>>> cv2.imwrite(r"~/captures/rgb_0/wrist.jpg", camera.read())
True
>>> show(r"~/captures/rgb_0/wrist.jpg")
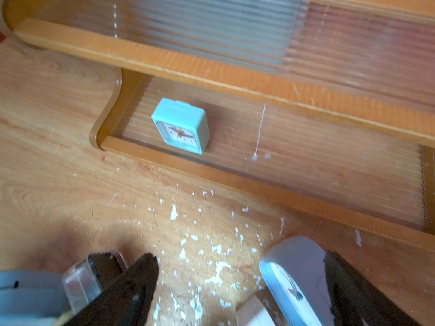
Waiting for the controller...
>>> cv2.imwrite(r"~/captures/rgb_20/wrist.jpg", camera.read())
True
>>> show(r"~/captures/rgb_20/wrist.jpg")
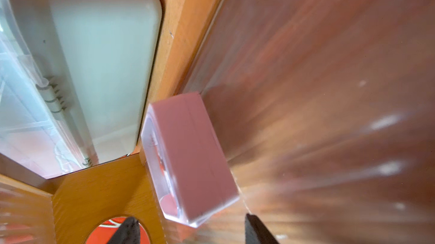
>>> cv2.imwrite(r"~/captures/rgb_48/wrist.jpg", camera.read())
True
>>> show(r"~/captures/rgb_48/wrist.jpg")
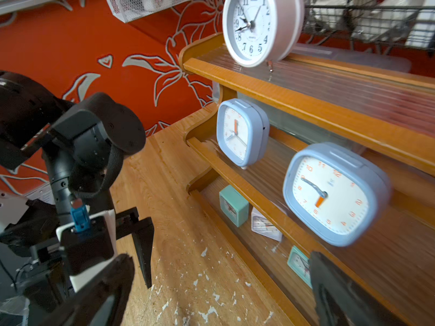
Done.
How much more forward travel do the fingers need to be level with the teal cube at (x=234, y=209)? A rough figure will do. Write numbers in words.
nine inches

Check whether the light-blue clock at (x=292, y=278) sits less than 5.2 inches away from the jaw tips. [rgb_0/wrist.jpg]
yes

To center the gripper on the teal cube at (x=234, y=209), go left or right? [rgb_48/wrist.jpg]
right

